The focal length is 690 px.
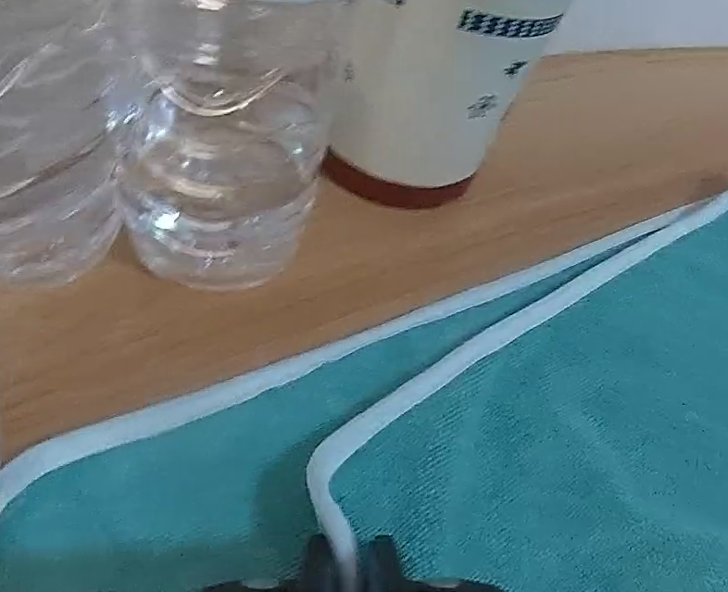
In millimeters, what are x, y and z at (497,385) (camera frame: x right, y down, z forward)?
(41, 27, 208)

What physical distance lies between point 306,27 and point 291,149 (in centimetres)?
4.1

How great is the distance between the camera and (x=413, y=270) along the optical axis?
23.3 centimetres

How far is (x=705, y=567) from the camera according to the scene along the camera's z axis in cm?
18.3

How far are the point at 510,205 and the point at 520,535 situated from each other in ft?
0.43

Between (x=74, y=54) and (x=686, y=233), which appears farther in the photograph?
(x=686, y=233)

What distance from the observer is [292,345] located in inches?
8.09

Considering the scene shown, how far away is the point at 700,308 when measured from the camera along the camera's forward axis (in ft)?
0.82

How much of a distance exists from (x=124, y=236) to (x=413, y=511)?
0.409 feet

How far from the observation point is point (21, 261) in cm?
18.7

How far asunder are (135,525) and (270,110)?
0.349 feet

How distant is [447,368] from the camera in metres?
0.21

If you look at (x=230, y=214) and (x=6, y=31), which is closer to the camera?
(x=6, y=31)

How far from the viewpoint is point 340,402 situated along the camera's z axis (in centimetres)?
19.4

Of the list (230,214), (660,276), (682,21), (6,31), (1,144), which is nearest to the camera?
(6,31)

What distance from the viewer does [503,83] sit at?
0.21 meters

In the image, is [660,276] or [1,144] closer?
[1,144]

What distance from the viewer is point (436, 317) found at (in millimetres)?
221

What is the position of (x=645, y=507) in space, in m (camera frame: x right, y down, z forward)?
(0.086, 0.062, 0.192)

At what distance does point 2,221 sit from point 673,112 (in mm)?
322

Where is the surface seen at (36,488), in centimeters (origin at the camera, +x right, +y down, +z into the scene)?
(-8.4, 4.7, 15.9)

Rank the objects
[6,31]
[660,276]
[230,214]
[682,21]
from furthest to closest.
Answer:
[682,21] → [660,276] → [230,214] → [6,31]

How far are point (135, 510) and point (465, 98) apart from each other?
0.499 feet
